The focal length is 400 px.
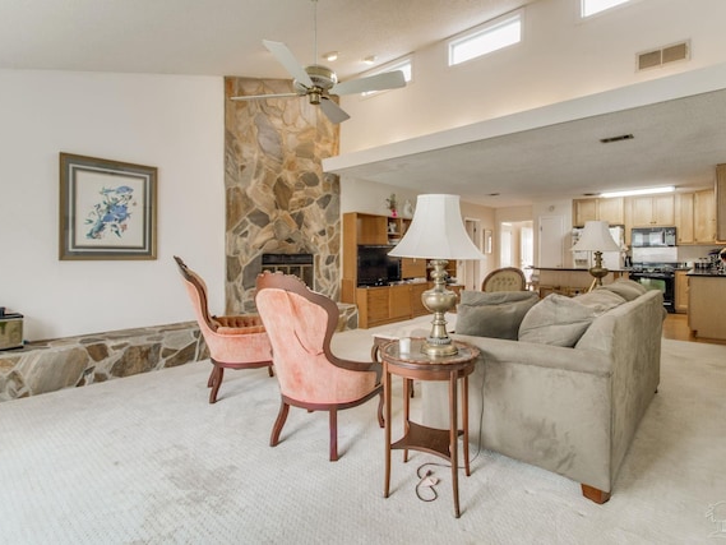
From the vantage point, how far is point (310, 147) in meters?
5.96

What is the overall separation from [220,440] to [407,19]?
4539 mm

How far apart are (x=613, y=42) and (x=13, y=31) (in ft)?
17.1

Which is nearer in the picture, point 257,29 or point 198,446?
point 198,446

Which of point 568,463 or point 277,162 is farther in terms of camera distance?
point 277,162

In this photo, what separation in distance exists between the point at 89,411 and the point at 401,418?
91.7 inches

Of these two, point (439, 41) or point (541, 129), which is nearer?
point (541, 129)

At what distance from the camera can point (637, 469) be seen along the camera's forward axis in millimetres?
2094

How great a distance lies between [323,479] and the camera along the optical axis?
2.03 meters

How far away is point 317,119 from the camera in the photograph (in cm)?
606

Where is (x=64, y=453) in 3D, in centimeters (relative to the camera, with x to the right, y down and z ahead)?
(-175, 106, 236)

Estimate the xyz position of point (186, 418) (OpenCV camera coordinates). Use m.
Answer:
(-1.26, 1.04, 2.86)

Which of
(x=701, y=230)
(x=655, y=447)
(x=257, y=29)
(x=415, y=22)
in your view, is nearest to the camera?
(x=655, y=447)

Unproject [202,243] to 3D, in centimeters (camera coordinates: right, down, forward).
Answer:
(-196, -36, 487)

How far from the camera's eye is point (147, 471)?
2.14m

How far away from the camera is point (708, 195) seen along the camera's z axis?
7.28 m

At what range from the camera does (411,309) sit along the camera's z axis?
7.09 meters

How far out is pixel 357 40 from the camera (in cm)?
467

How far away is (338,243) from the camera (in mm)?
6370

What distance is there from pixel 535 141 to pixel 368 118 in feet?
8.84

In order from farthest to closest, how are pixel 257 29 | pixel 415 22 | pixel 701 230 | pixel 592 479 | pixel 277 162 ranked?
pixel 701 230
pixel 277 162
pixel 415 22
pixel 257 29
pixel 592 479

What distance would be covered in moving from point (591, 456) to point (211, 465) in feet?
6.30

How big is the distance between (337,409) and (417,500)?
0.67 m
